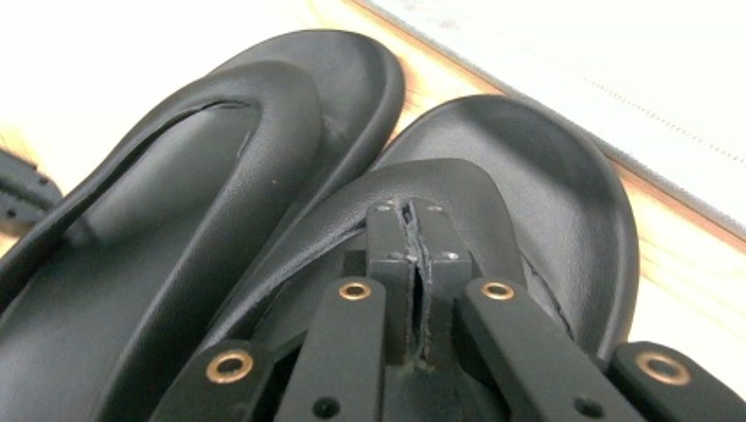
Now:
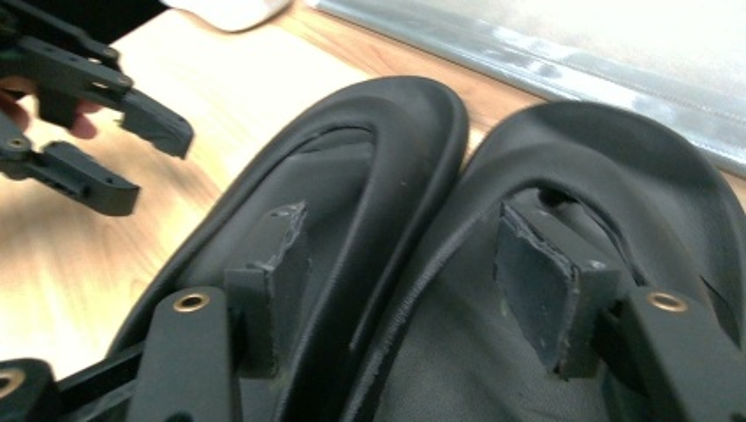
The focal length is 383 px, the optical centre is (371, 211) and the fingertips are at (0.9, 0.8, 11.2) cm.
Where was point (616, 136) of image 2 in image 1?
[546, 149]
